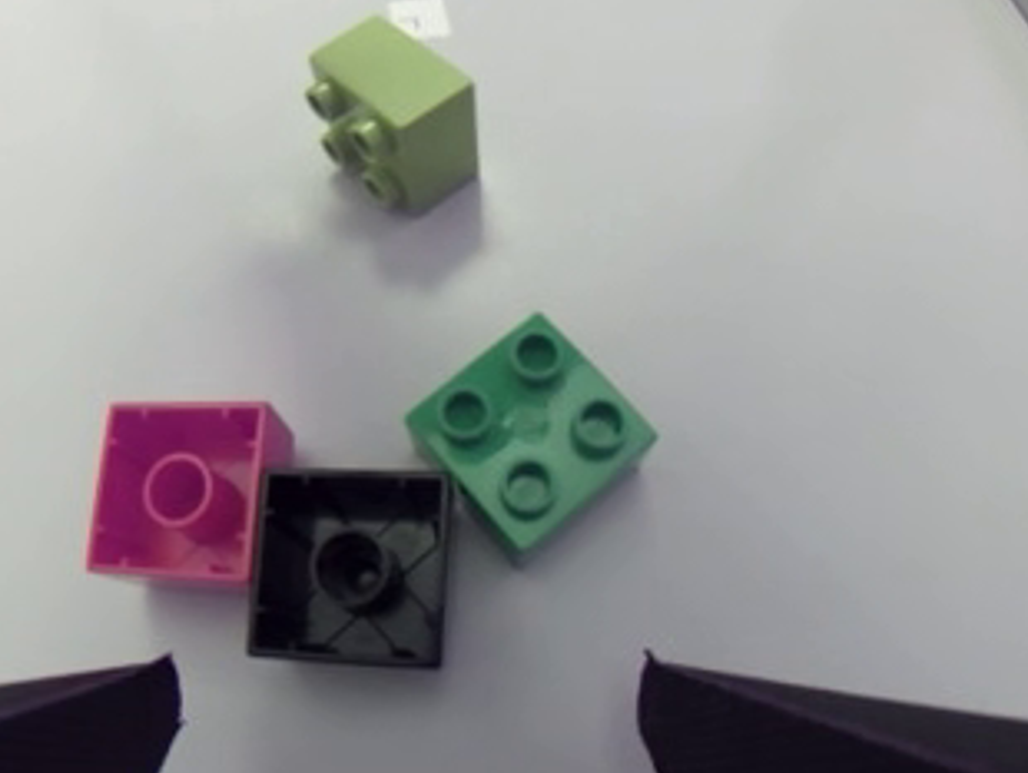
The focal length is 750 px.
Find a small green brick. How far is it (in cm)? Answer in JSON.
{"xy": [528, 426], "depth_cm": 12.6}
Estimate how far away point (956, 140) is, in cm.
15.2
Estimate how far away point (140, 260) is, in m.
0.166
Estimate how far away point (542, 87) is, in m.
0.166
